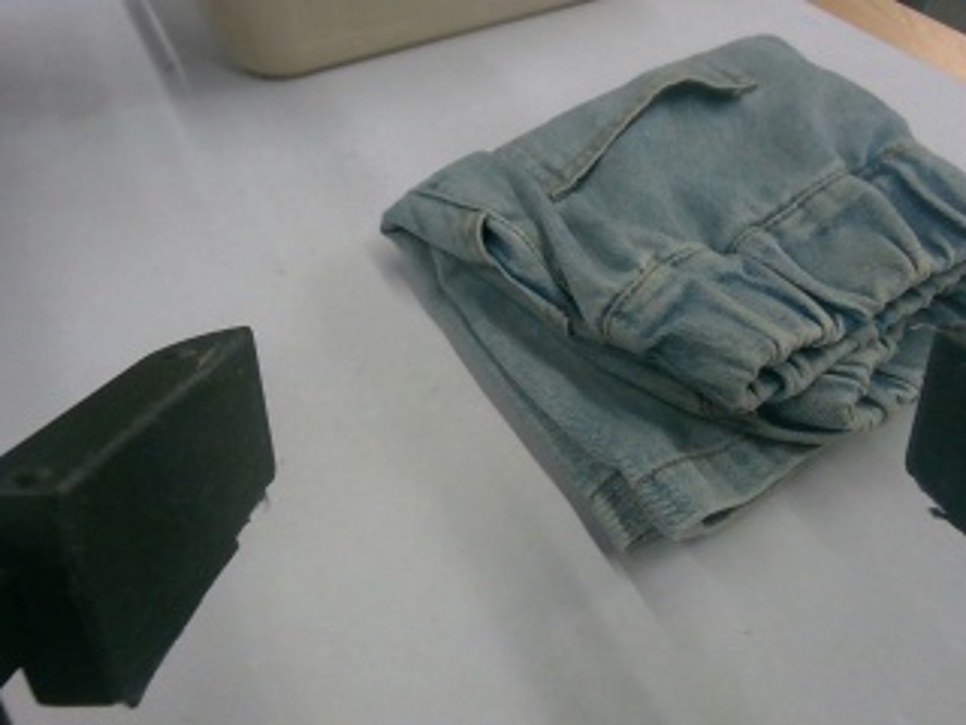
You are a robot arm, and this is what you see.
measured depth of the shorts at (719, 258):
19.5 cm
the shorts at (719, 258) width:
16.4 cm
